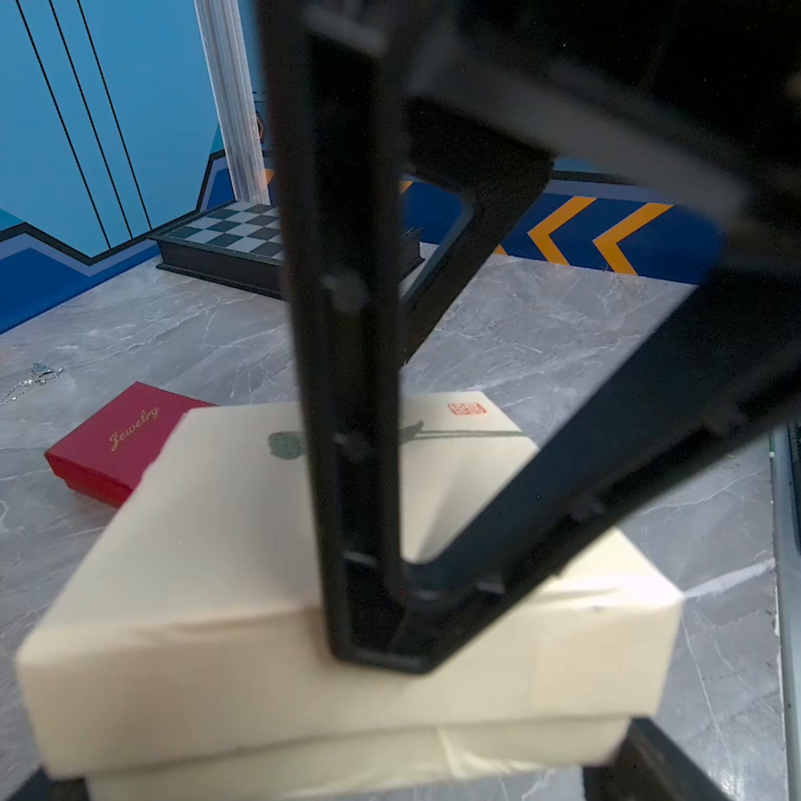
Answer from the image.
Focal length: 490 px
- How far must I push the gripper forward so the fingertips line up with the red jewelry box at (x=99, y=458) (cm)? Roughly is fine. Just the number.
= 22
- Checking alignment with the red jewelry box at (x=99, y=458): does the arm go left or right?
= left
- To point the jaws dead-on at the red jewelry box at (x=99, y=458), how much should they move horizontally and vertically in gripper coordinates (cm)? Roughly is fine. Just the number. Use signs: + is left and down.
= (18, 8)
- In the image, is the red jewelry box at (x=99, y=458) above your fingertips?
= yes
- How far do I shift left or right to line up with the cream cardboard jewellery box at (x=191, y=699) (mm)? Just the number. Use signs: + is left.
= 24
